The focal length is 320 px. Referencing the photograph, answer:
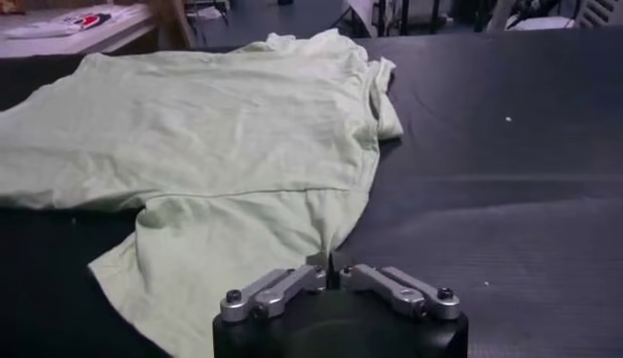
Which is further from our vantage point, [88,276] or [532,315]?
[88,276]

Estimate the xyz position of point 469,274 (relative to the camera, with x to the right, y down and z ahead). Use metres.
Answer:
(0.100, 0.058, 0.204)

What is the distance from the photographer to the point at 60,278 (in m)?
0.225

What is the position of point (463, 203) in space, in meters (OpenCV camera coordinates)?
(0.116, 0.015, 0.245)

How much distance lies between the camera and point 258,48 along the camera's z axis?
49.9 centimetres

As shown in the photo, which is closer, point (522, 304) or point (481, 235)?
point (522, 304)

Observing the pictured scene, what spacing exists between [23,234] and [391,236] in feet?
0.962

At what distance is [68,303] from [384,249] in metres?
0.216

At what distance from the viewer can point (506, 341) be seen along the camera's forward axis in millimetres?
174

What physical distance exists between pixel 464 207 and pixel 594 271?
8.4cm

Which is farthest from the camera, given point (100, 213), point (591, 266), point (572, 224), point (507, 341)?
point (100, 213)

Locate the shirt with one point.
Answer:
(224, 156)

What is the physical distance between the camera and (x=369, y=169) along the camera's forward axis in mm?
278

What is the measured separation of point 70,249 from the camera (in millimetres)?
243

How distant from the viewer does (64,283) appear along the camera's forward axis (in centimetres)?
22.2

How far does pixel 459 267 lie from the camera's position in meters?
0.208

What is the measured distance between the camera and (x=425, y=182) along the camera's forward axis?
265 millimetres
